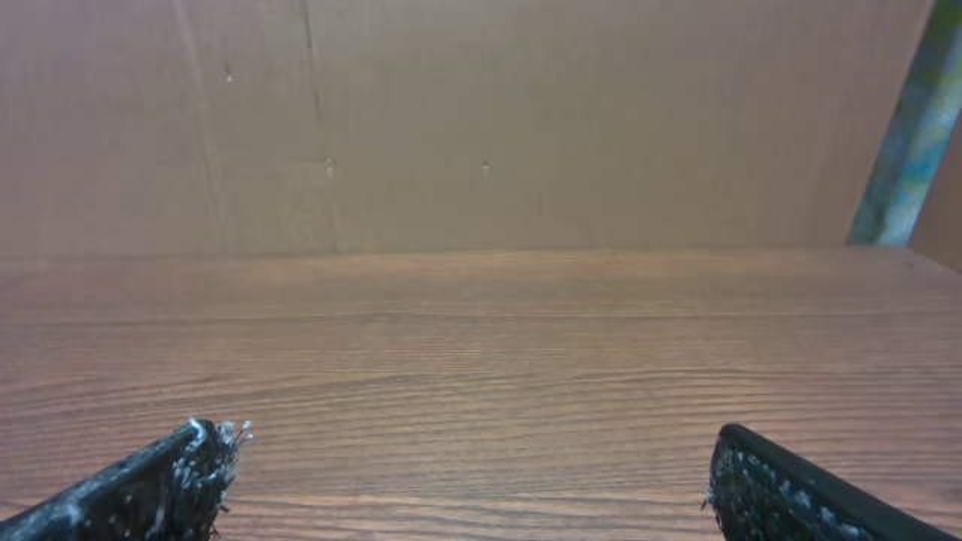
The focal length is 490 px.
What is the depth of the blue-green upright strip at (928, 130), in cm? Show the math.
Physical size: about 6.9 cm
Edges: (892, 117), (949, 138)
Size in the image = sqrt((949 - 892)^2 + (138 - 117)^2) = 61 px
Distance = focal length * physical size / size in the image = 490 * 6.9 / 61 = 55.4 cm
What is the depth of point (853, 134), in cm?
56.8
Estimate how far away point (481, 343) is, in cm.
44.9
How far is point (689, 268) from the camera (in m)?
0.579
